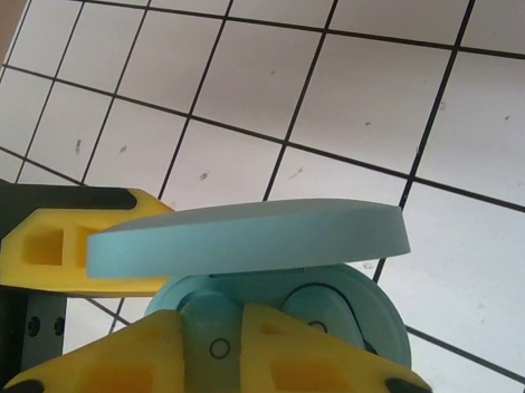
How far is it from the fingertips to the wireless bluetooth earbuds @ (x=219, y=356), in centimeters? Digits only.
1.0
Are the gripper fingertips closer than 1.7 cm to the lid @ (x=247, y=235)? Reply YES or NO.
NO
